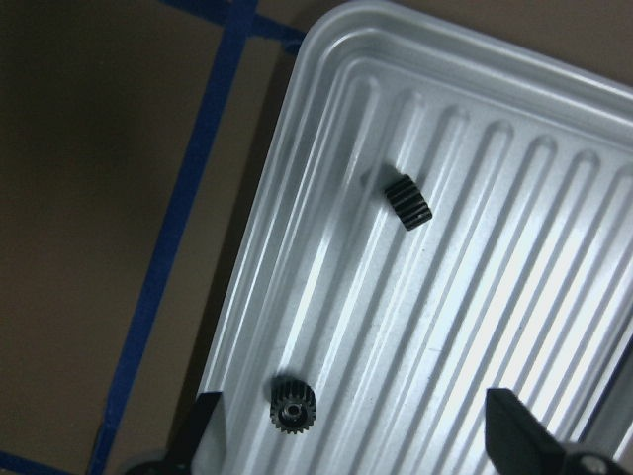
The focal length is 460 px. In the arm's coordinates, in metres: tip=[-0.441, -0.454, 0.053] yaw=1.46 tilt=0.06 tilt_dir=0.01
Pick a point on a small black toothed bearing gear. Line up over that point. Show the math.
Small black toothed bearing gear: pixel (293, 403)
Where the gripper would land: (342, 337)
Error right in the picture: about -0.024 m
Error up in the picture: about -0.030 m
Picture right, in the arm's axes = (cos(yaw), sin(yaw)) = (cos(1.46), sin(1.46)) = (0.111, 0.994)
Picture up, in the arm's axes = (-sin(yaw), cos(yaw)) = (-0.994, 0.111)
Move = error right * picture right + error up * picture up = -0.024 * (0.111, 0.994) + (-0.030) * (-0.994, 0.111) = (0.027, -0.027) m
New position = tip + move = (-0.441, -0.454) + (0.027, -0.027) = (-0.414, -0.481) m
Distance to move = sqrt(0.027^2 + (-0.027)^2) = 0.038 m
Lined up to begin with (within 0.02 m)? 0.038 >= 0.02, so no
